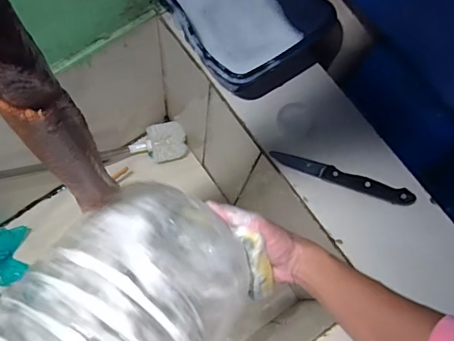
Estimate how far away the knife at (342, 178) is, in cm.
55.2
